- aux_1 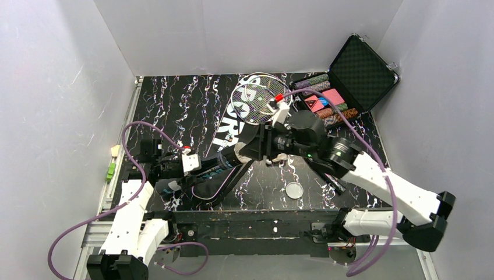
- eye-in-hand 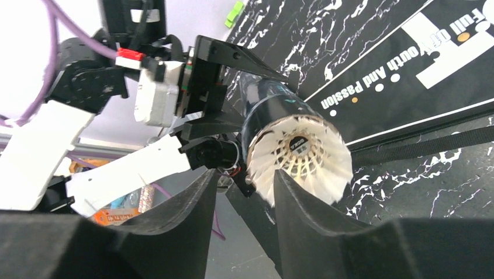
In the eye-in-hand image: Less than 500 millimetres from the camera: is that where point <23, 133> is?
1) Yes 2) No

1

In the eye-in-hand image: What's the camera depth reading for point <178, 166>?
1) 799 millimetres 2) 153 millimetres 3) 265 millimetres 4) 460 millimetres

4

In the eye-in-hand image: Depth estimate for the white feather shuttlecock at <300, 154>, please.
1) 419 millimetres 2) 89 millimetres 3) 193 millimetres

3

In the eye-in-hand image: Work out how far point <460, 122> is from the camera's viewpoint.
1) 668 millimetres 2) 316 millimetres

2

